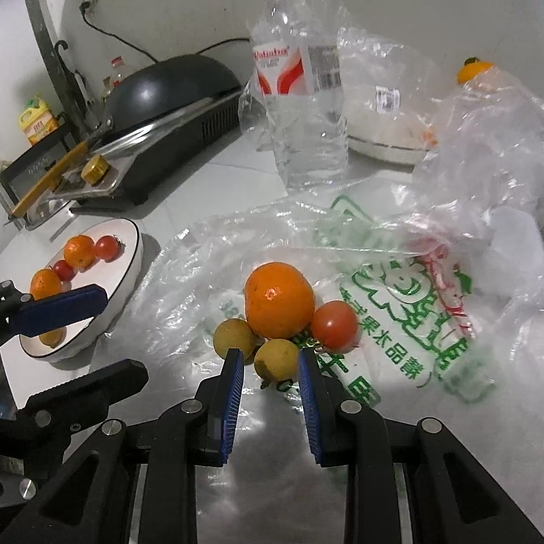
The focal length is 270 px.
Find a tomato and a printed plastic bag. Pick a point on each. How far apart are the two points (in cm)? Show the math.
Tomato: at (334, 326), depth ≈ 13.8 cm
Printed plastic bag: at (383, 305), depth ≈ 16.4 cm
Offset in the image plane ≈ 4.1 cm
Depth offset = 16.4 - 13.8 = 2.6 cm
Straight-line distance = √(offset in the image plane² + depth offset²) = √(4.1² + 2.6²) = 4.9 cm
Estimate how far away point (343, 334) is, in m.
0.14
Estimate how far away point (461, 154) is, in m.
0.12
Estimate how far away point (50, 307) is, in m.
0.10
